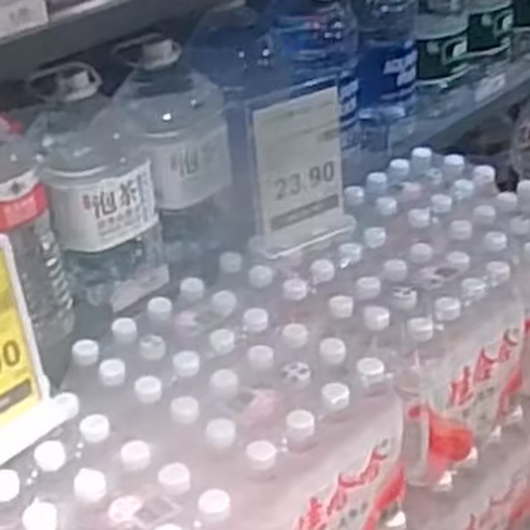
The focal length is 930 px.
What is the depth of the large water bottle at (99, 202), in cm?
118.0
